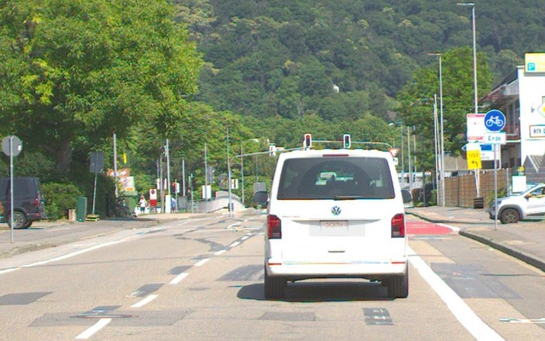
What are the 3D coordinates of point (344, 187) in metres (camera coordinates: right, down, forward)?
(0.91, 0.22, 26.75)

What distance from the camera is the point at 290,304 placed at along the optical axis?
25.9 metres

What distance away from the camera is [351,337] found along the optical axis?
20.3 meters

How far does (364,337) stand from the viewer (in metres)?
20.4

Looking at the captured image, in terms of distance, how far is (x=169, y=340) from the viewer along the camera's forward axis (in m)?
20.3

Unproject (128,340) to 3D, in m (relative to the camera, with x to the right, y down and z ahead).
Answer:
(-1.39, 1.62, 20.42)

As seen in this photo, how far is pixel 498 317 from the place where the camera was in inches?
933

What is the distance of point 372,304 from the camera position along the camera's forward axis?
25905mm

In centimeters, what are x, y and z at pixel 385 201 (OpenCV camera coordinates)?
(143, 38, 2670)

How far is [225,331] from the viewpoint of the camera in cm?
2132

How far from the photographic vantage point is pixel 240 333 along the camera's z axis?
20.8 m

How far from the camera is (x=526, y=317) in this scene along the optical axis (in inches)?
929
